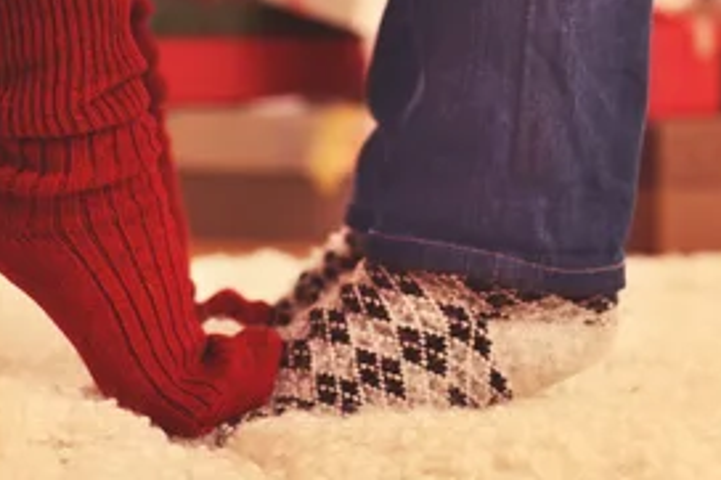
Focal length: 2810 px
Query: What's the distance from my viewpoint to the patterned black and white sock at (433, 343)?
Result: 1.817 meters
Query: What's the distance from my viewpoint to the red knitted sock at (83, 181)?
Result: 1.740 meters
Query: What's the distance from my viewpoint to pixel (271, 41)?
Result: 2.792 meters
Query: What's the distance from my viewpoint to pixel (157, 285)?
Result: 1.771 meters
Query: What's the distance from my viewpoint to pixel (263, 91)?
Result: 2.792 meters
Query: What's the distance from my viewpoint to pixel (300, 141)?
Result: 2.703 meters
